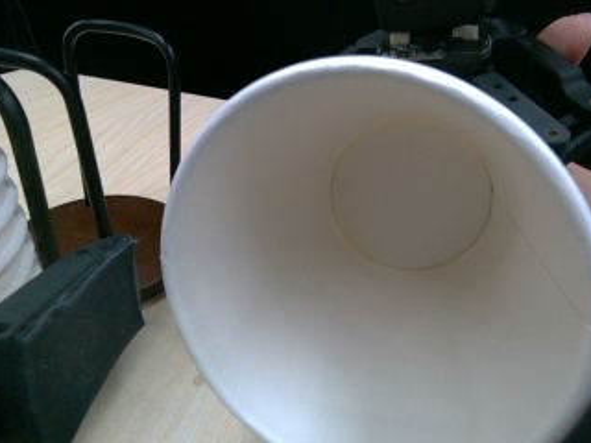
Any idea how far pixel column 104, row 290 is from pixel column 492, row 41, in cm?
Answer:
Between pixel column 104, row 290 and pixel column 492, row 41, the distance is 17.2 cm.
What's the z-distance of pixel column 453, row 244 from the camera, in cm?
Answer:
In camera coordinates, pixel column 453, row 244 has a depth of 11.6 cm.
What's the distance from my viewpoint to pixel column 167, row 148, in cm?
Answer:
Along the camera's viewing axis, pixel column 167, row 148 is 39.7 cm out.
